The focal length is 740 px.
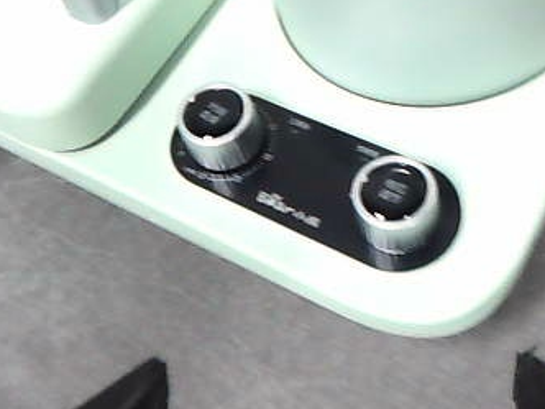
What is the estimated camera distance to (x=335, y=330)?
0.335 m

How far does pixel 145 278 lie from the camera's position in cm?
36.9

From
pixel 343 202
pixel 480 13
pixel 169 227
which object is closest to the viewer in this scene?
pixel 480 13

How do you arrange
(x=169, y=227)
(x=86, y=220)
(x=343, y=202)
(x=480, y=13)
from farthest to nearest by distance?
(x=86, y=220) → (x=169, y=227) → (x=343, y=202) → (x=480, y=13)

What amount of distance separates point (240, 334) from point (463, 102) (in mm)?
146

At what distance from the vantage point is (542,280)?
1.065 feet

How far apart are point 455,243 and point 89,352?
0.593ft

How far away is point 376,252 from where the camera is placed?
0.943 feet

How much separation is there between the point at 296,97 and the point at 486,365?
145 millimetres

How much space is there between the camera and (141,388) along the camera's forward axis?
0.363 ft

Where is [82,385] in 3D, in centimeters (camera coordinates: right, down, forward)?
(-8.6, 8.3, 34.9)

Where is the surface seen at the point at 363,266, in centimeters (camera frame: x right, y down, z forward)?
(3.6, 2.4, 28.7)

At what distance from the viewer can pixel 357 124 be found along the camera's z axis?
32.1 cm

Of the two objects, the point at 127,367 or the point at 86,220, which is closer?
the point at 127,367

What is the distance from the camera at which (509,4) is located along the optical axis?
0.266 metres

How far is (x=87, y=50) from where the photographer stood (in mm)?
326

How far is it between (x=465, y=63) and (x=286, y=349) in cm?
14.8

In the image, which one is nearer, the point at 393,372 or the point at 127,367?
the point at 393,372

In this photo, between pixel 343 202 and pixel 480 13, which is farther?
pixel 343 202

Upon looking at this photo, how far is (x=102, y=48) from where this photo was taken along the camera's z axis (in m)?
0.327

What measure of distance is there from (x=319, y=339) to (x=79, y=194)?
0.508 ft

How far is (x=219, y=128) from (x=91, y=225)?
0.115m

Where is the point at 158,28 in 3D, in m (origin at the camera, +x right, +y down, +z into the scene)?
(-0.052, -0.080, 0.343)
